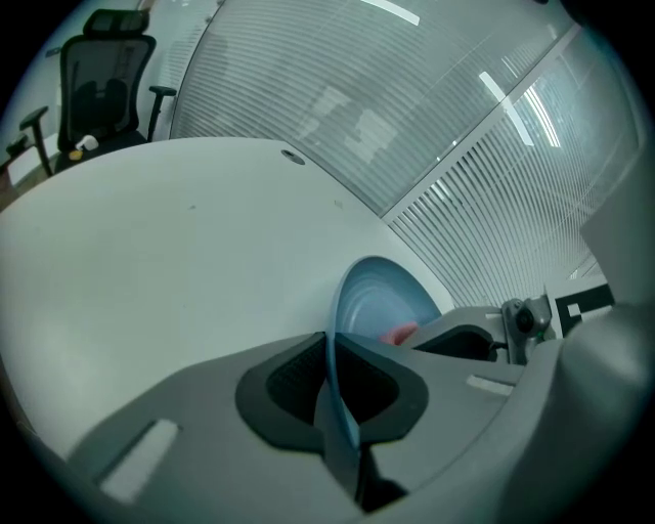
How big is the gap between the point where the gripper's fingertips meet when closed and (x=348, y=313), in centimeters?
3.5

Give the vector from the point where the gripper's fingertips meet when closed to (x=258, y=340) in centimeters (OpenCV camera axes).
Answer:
(-5.6, 0.2, -1.6)

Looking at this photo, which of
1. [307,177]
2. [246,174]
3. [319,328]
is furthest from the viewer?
[307,177]

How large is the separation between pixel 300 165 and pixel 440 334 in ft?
1.321

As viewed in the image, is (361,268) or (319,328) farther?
(361,268)

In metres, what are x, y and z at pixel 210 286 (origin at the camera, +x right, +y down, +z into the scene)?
(-0.083, 0.018, 0.092)

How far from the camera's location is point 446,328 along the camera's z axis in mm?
110

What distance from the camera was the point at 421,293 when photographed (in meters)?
0.199

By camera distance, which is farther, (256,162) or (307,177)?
(307,177)

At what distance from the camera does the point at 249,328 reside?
0.310 ft

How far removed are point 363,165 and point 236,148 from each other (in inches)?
13.37

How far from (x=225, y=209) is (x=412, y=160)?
0.471m

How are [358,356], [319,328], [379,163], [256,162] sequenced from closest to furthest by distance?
[358,356], [319,328], [256,162], [379,163]

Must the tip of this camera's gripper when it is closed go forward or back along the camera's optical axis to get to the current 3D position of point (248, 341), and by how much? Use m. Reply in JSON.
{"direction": "back", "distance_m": 0.021}

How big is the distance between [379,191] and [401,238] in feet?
0.567

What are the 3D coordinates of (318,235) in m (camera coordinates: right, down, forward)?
(-0.013, -0.033, 0.206)

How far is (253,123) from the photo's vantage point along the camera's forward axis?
401mm

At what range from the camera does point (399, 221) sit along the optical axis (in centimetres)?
46.4

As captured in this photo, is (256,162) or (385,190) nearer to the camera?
(256,162)

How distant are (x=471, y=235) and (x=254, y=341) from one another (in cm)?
64.3

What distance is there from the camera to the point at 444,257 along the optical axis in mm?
485

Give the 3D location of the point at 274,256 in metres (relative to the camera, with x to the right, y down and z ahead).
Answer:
(-0.051, -0.004, 0.143)

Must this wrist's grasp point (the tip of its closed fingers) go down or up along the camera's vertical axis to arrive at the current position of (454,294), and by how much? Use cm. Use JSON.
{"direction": "down", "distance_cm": 9.6}

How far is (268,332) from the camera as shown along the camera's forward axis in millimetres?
101

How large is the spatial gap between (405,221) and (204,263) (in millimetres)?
513

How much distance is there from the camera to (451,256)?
18.71 inches

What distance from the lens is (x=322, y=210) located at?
0.259m
